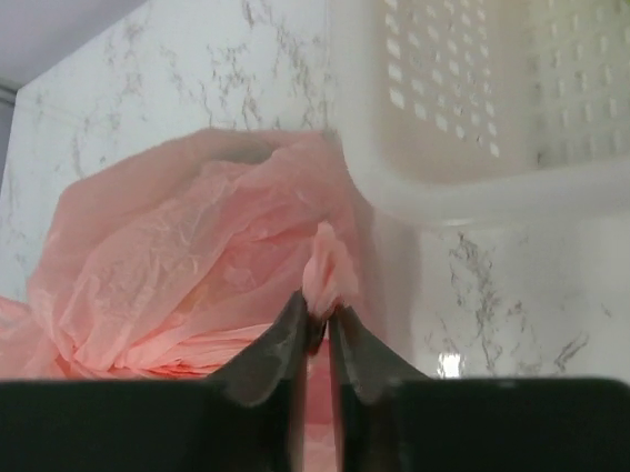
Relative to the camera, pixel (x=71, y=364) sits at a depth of 7.4 inches.
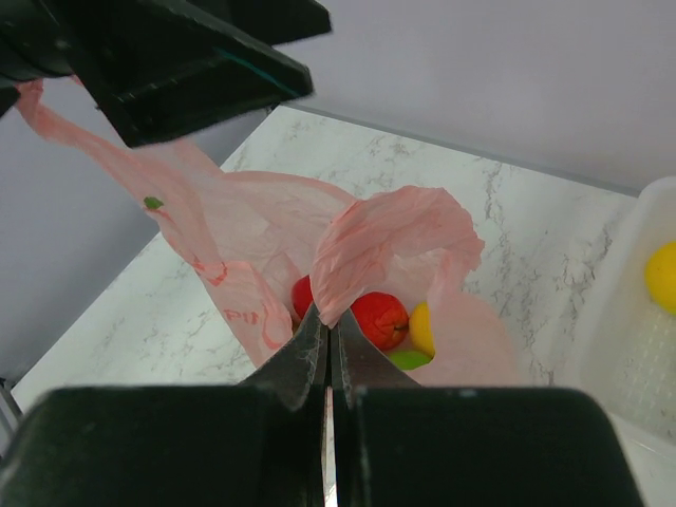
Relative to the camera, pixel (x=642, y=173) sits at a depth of 20.0 inches.
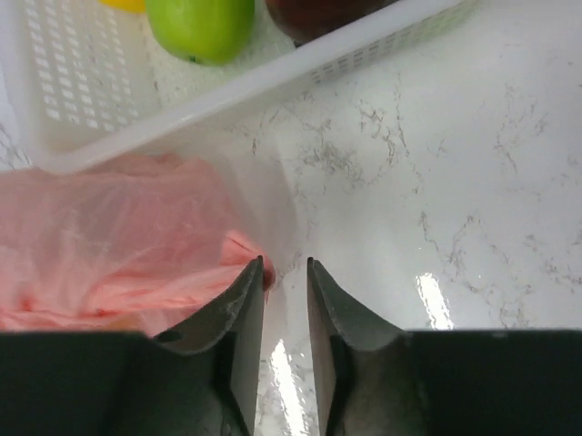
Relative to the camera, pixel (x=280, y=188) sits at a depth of 11.4 inches.
